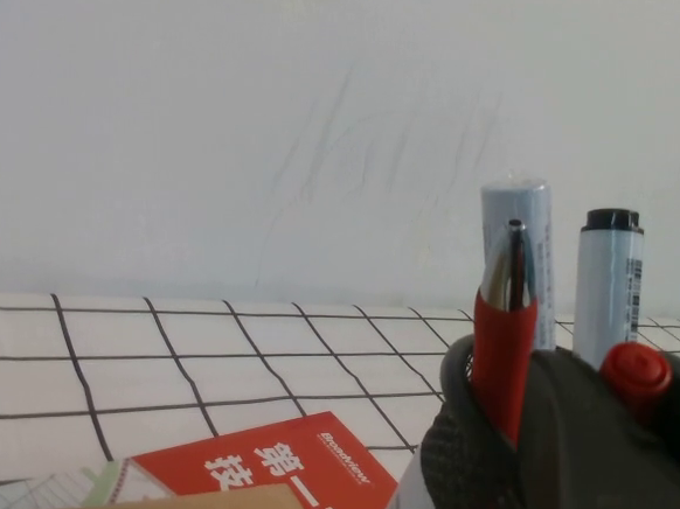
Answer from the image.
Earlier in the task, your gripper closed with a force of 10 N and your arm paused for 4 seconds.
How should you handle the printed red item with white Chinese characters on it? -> Grip it gently by an edge so that you don't crease or tear it.
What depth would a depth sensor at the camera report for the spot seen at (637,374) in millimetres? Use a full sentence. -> The spot seen at (637,374) lies at roughly 106 mm from the camera.
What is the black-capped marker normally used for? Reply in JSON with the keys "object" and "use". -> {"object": "black-capped marker", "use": "writing or drawing"}
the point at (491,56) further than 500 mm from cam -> No
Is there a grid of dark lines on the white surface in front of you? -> Yes, dark lines form a grid across the white surface.
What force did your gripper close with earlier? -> My gripper closed with a force of 10 N.
